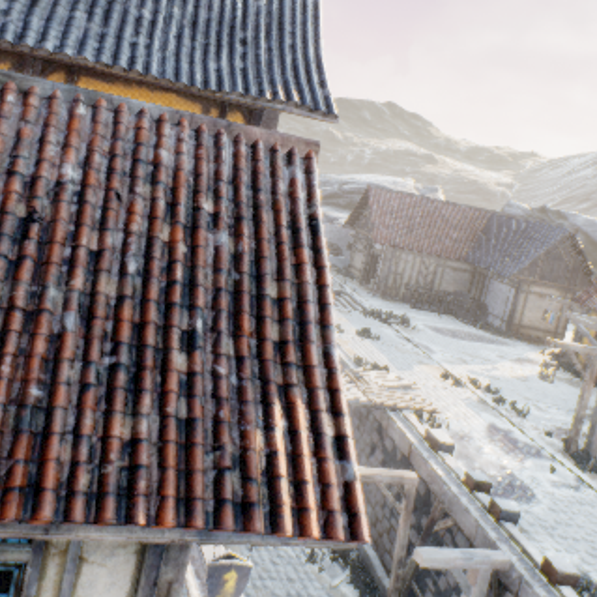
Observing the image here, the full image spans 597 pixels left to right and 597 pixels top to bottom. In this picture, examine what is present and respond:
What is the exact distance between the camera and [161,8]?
9.21m

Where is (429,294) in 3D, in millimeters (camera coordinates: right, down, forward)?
(7098, -498, 35858)

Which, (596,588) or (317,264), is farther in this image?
(596,588)

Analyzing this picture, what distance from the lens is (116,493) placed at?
4356 mm

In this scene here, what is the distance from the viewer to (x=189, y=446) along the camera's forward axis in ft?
15.6

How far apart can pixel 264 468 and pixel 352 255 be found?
35742 mm

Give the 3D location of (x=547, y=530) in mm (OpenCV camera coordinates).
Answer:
(4798, 4456, 13965)

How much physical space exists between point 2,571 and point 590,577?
10.6 meters

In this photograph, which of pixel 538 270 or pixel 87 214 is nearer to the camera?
pixel 87 214

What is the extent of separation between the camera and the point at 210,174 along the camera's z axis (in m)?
5.91

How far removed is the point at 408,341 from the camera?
88.0ft

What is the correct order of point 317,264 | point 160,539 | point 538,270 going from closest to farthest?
point 160,539 → point 317,264 → point 538,270

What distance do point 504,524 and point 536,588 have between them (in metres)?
1.69

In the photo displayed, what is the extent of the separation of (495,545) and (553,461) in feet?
19.3

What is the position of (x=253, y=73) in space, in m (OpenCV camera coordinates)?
(-0.75, -3.76, 9.55)

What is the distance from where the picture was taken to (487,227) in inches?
1476

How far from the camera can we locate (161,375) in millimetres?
4906

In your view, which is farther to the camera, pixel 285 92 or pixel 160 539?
pixel 285 92

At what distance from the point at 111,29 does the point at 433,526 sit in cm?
1238

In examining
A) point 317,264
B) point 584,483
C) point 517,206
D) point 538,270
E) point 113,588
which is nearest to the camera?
point 113,588

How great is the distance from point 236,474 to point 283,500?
395mm

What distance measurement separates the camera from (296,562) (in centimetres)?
1606

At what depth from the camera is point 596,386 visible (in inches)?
1061
